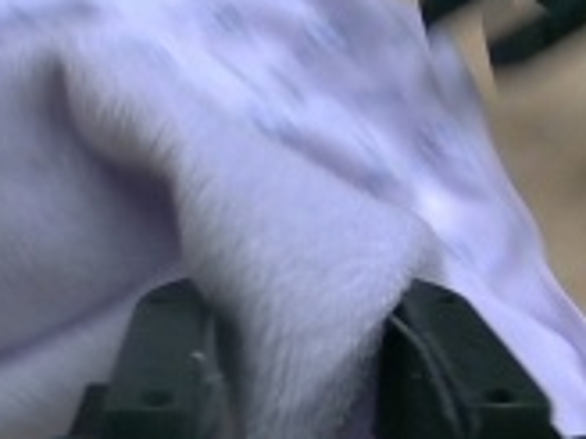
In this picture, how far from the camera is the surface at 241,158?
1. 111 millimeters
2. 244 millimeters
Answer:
1. 111 millimeters
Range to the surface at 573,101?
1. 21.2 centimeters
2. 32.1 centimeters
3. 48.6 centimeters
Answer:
3. 48.6 centimeters
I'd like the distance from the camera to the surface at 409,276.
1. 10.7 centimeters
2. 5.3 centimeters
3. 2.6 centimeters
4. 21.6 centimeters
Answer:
1. 10.7 centimeters
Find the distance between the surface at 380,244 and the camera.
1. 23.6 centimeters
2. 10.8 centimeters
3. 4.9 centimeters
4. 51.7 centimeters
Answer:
2. 10.8 centimeters
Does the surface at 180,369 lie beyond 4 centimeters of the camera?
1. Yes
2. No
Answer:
1. Yes
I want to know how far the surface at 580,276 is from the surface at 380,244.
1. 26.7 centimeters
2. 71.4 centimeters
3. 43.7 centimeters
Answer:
1. 26.7 centimeters
